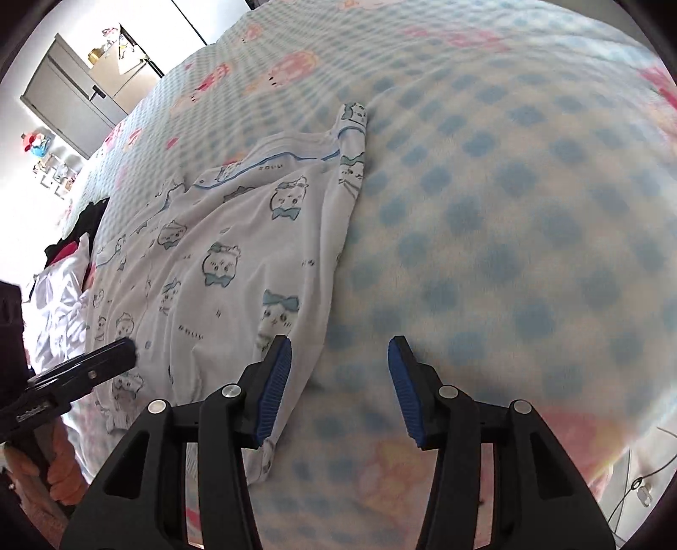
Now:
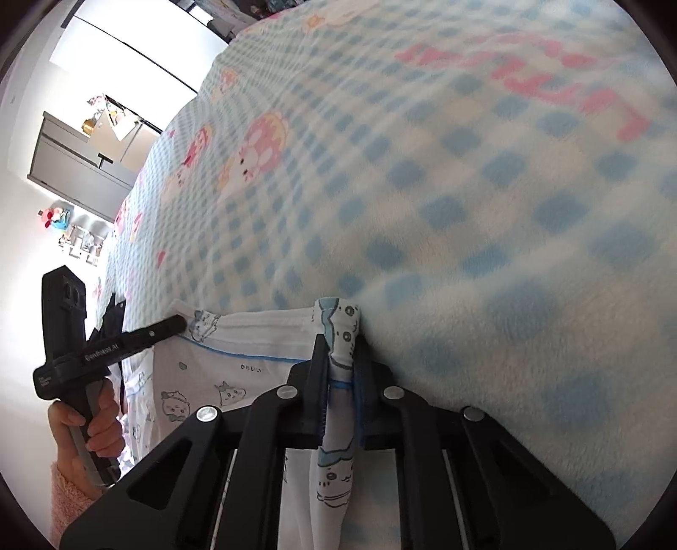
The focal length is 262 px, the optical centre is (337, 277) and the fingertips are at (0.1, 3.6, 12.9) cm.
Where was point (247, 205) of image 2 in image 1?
[277, 96]
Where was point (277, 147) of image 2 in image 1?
[307, 68]
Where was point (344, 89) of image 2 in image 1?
[365, 42]
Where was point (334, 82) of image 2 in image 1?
[358, 39]
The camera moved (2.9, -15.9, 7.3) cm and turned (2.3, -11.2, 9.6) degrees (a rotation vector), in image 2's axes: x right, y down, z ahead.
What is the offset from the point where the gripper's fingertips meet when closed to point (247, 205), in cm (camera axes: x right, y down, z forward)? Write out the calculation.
In image 1: (277, 96)
Lens distortion: too large to triangulate
Estimated depth ~ 25.4 cm
Right of the camera ~ -9.3 cm
Down from the camera ~ -7.4 cm
From the fingertips = (right, down, depth) - fingertips = (-9.3, -7.4, 25.4) - (0.1, 3.6, 12.9) = (-9.4, -11.0, 12.5) cm
Between the fingers? no
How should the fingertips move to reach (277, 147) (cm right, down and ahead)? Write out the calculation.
In image 1: (307, 68)
Lens distortion: too large to triangulate
Estimated depth ~ 25.1 cm
Right of the camera ~ -6.4 cm
Down from the camera ~ -13.9 cm
From the fingertips = (right, down, depth) - fingertips = (-6.4, -13.9, 25.1) - (0.1, 3.6, 12.9) = (-6.5, -17.5, 12.2) cm
Between the fingers? no
